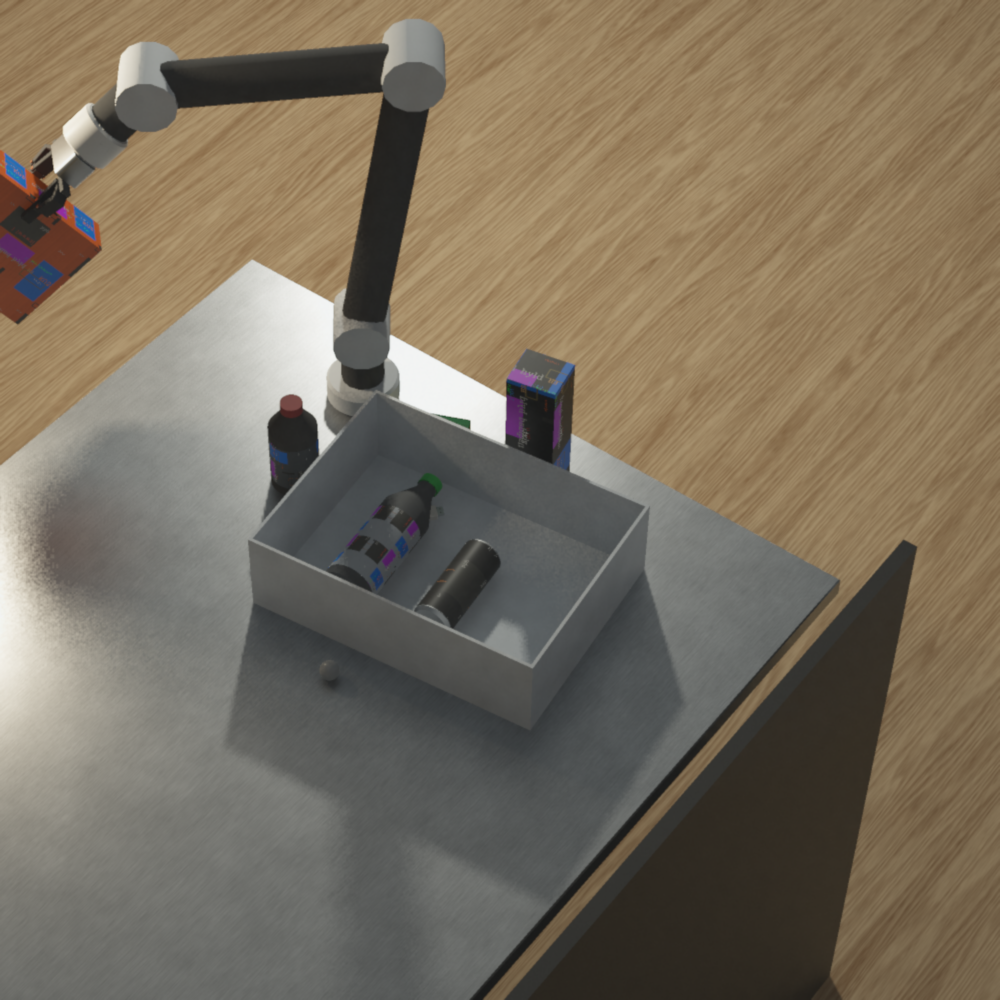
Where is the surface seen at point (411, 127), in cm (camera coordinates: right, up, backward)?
(-10.7, 45.2, -314.1)

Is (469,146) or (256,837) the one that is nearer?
(256,837)

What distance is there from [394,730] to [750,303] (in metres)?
1.99

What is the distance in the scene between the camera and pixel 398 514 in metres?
3.27

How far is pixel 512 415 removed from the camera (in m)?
3.29

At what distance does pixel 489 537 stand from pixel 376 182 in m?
0.48

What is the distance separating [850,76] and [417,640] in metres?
2.61

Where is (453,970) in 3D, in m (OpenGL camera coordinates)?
(-0.052, -0.528, -2.903)

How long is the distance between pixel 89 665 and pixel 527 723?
0.55m

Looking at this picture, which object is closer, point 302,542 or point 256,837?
point 256,837

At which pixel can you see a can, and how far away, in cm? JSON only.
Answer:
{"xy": [460, 583], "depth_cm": 321.7}

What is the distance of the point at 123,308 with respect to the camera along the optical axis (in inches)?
191.75

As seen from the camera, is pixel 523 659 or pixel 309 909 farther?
pixel 523 659

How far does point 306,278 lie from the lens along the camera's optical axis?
4934 millimetres

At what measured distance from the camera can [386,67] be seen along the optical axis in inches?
120.89

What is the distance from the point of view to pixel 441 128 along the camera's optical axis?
5.24m

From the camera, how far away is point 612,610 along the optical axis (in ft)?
10.67

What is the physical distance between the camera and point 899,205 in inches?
200.94
